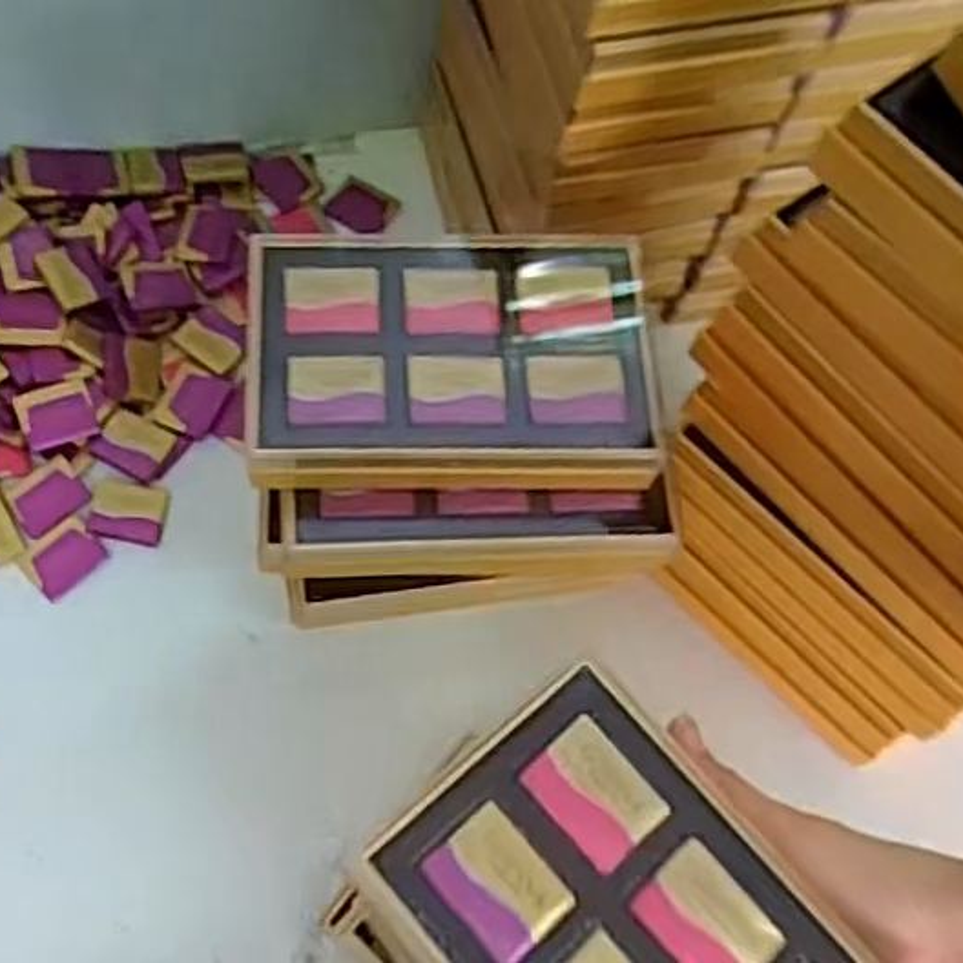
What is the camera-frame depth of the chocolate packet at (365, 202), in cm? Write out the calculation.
Opposite edges: (330, 194), (388, 227)
Actual size across the view ≈ 4.1 cm
Apparent size = sqrt((388 - 330)^2 + (227 - 194)^2) = 67 px
Focal length ≈ 1120 px
Depth = focal length * actual size / apparent size = 1120 * 4.1 / 67 = 68.5 cm
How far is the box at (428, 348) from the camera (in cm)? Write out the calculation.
Opposite edges: (244, 371), (656, 374)
Actual size across the view ≈ 17.3 cm
Apparent size = sqrt((656 - 244)^2 + (374 - 371)^2) = 412 px
Depth = focal length * actual size / apparent size = 1120 * 17.3 / 412 = 47.0 cm
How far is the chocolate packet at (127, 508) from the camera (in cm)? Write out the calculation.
Opposite edges: (87, 505), (165, 521)
Actual size across the view ≈ 4.3 cm
Apparent size = sqrt((165 - 87)^2 + (521 - 505)^2) = 80 px
Depth = focal length * actual size / apparent size = 1120 * 4.3 / 80 = 60.2 cm
